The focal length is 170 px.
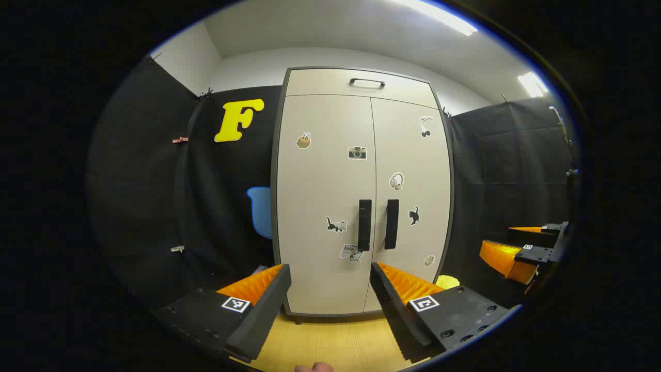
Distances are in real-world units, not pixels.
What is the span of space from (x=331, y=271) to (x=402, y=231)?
23.8 centimetres

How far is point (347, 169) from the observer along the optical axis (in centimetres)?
41.9

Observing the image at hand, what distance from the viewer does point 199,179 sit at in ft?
2.40

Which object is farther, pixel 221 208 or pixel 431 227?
pixel 221 208

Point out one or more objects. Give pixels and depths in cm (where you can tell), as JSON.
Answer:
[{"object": "pale wooden table", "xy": [330, 346]}, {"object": "shoe cabinet", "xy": [361, 191], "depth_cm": 41.8}]

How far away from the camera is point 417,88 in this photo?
440 millimetres

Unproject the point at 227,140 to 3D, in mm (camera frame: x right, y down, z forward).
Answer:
(-581, -308, 776)

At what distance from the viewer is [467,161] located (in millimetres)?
670

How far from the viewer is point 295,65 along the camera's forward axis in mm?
880

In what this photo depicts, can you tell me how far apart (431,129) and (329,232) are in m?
0.48

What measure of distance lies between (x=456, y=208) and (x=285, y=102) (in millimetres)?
922

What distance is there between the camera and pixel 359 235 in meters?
0.38

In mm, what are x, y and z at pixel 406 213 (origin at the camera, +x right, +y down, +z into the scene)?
(213, 78, 418)

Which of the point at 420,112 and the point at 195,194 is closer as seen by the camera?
the point at 420,112

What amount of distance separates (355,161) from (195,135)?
98.5 cm

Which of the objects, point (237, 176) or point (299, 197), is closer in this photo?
point (299, 197)

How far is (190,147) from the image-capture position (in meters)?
0.71

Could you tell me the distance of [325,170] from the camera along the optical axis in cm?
41.7
